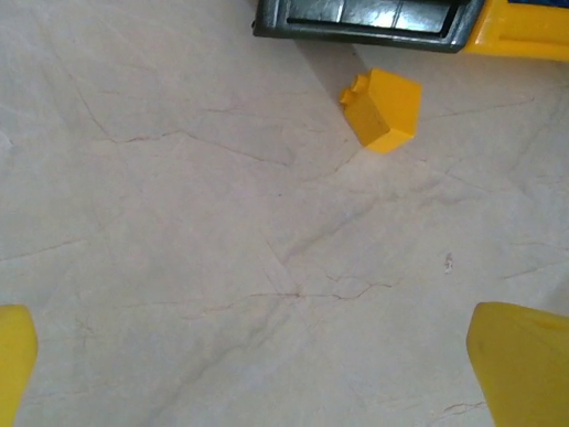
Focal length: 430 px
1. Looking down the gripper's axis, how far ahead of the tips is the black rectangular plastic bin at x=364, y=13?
16.7 cm along the approach axis.
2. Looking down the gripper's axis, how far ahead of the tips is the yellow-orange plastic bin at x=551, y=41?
18.4 cm along the approach axis.
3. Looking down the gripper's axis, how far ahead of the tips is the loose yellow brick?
14.1 cm along the approach axis.
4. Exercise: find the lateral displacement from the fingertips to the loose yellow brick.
Roughly 6.8 cm right.
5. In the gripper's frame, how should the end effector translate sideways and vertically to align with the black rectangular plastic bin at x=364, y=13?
Go 6.0 cm right and 4.4 cm up.
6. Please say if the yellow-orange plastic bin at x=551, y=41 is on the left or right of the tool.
Pretty sure it's right.
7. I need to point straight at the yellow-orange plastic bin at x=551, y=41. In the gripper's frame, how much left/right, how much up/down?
You'd move 17.5 cm right and 2.8 cm up.
